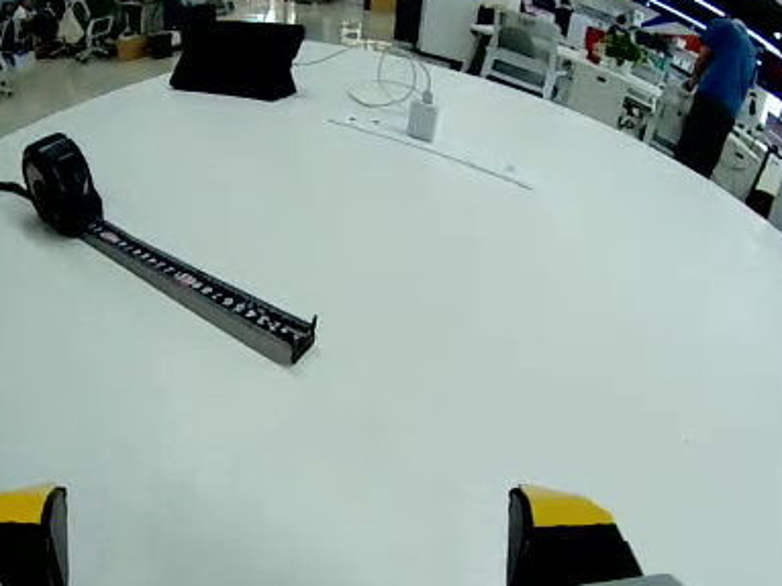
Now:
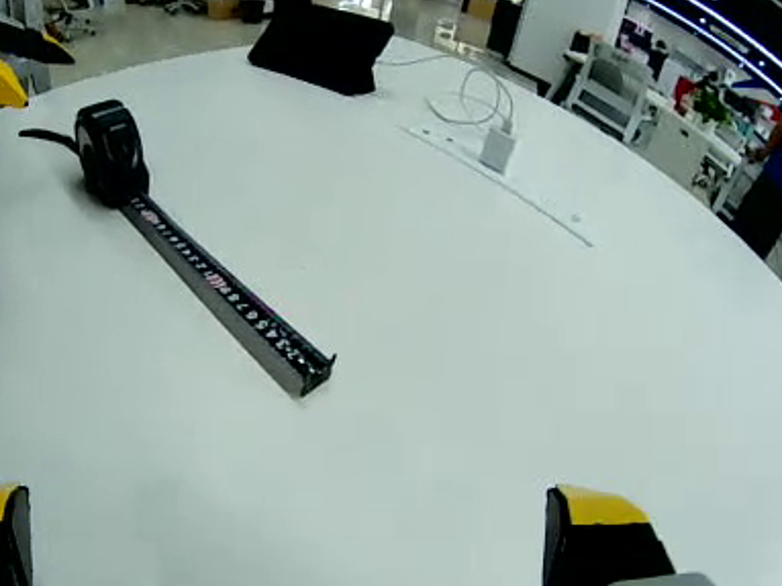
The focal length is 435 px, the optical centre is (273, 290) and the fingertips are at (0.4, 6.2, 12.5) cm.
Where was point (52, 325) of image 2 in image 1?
[35, 353]
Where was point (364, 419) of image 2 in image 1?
[356, 373]
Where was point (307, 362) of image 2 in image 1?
[290, 330]
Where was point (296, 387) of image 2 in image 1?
[285, 356]
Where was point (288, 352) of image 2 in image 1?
[270, 326]
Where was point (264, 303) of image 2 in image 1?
[236, 288]
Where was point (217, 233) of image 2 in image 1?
[176, 239]
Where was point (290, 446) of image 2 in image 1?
[287, 417]
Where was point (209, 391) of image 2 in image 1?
[202, 378]
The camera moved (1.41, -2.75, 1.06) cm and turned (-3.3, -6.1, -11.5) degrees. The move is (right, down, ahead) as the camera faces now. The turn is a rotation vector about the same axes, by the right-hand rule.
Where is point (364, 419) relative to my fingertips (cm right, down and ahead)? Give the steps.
Match in image 1: (356, 373)
Lens distortion: too large to triangulate
Depth ≈ 24.1 cm
Right of the camera ≈ 5.3 cm
Down from the camera ≈ 7.5 cm
Offset = (right, down, depth) − fingertips = (5.3, 7.5, 24.1) − (0.4, 6.2, 12.5) = (4.9, 1.3, 11.6) cm
Between the fingers? no
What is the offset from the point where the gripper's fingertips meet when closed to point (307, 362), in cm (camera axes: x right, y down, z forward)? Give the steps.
Match in image 1: (290, 330)
Lens distortion: small
Without the rotation = (290, 330) rotated by (3.3, 6.1, 11.5) degrees = (330, 312)
Disparity in y = 312 − 362 = -50 px
Pixels from centre = 312 − 290 = 22 px
Depth = (focal length × move down − pixels from centre × move ahead) / disparity = (435 × (-2.75) − 22 × 1.06) / (-50) = (-1196.25 − 23.32) / (-50) = -1219.57 / (-50) = 24.4 cm
Right of the camera = (x − centre x) × depth / focal length = (307 − 273) × 24.4 / 435 = 1.9 cm
Down from the camera = (y − centre y) × depth / focal length = (362 − 290) × 24.4 / 435 = 4.0 cm
Offset = (right, down, depth) − fingertips = (1.9, 4.0, 24.4) − (0.4, 6.2, 12.5) = (1.5, -2.2, 11.9) cm
Between the fingers? no
